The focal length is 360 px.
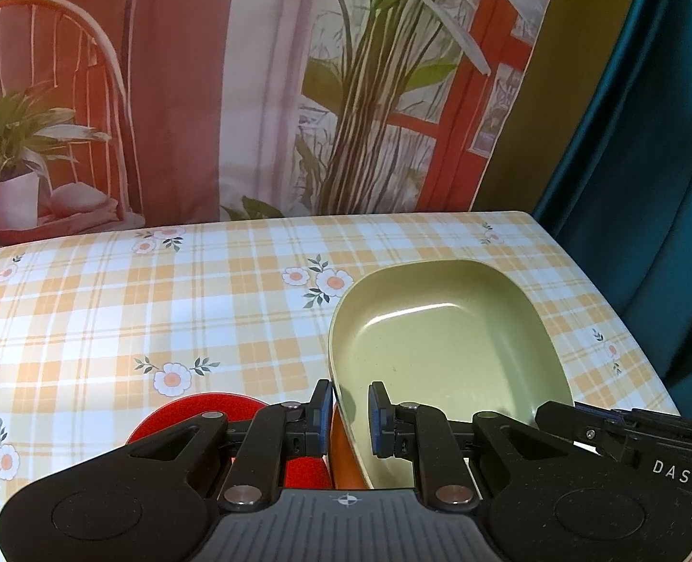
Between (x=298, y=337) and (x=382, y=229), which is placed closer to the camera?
(x=298, y=337)

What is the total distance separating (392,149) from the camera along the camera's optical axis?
45.4 centimetres

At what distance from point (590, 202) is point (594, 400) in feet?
1.185

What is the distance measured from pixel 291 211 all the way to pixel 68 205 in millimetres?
323

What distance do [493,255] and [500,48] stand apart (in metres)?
0.285

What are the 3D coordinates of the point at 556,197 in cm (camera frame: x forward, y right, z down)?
(63.6, 43.0, -17.7)

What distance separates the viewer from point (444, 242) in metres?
0.439

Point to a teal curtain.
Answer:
[667, 172]

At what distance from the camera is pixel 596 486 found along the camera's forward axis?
0.050 metres

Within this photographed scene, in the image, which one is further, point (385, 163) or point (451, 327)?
point (385, 163)

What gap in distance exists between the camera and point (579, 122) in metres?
0.543

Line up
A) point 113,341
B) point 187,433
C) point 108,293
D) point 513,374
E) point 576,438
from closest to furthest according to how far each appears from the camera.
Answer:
point 187,433 < point 576,438 < point 513,374 < point 113,341 < point 108,293

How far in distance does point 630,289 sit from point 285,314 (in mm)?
479

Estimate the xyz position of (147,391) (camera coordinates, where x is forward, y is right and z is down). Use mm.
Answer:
(232, -150, 81)

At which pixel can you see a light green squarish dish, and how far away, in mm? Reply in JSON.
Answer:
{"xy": [444, 343], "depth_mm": 200}

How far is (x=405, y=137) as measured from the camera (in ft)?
1.462

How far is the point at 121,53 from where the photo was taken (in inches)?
10.68

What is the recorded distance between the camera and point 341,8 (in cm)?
31.0

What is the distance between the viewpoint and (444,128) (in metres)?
0.449

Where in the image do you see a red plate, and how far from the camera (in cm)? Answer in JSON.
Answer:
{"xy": [203, 401], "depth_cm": 18.7}
